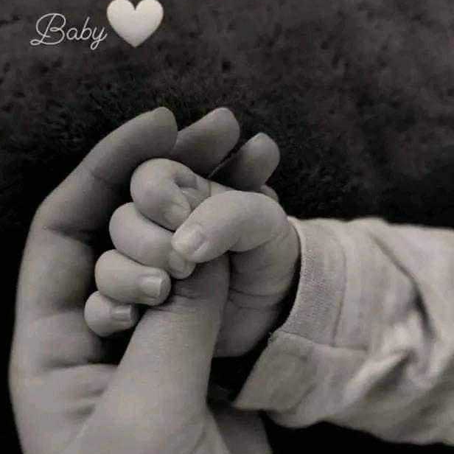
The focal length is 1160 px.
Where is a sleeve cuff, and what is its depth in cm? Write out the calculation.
Location: (306, 329)
Endpoints: (281, 413), (338, 222)
Span in pixels = √((338 − 281)² + (413 − 222)²) = 199 px
Physical span ≈ 5.0 cm
Distance = focal length × physical span ÷ span in pixels = 1160 × 5.0 ÷ 199 = 29.1 cm
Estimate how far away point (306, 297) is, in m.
0.286
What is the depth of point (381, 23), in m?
0.327
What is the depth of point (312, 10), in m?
0.318
